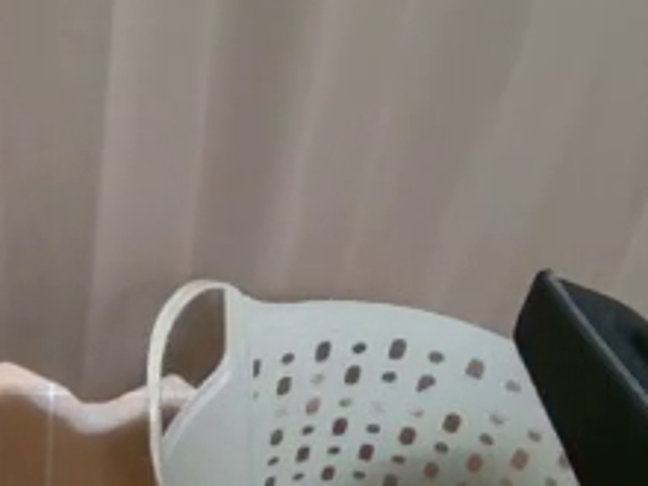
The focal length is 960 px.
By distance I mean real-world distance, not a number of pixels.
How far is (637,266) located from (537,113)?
0.262 meters

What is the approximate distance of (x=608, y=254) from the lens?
115.4cm

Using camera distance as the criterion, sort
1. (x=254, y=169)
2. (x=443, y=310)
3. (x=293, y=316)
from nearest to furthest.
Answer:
(x=293, y=316)
(x=254, y=169)
(x=443, y=310)

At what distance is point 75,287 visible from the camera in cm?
102.3

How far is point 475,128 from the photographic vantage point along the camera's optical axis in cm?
100.7

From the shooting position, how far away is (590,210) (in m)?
1.106

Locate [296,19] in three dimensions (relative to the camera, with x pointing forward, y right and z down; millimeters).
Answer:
(873, -28, -192)

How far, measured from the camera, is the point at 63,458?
1.097 meters

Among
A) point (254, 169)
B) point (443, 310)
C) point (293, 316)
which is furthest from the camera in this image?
point (443, 310)

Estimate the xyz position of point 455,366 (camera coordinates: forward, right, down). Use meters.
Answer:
(0.919, 0.115, 0.114)

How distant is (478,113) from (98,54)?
1.222 ft

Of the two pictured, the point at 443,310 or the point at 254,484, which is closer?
the point at 254,484

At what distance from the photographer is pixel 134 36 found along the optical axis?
33.39 inches

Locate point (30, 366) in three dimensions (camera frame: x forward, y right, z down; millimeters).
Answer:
(1138, -356, 149)

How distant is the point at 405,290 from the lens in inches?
44.80

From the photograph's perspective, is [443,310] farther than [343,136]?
Yes

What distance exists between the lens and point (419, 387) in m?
0.935

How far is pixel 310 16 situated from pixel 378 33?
2.98 inches

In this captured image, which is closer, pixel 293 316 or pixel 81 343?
pixel 293 316

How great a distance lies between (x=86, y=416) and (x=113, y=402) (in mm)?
38

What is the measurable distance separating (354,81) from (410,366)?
0.879ft

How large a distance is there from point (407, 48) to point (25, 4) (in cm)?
34.9

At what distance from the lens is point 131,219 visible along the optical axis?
98.6 cm
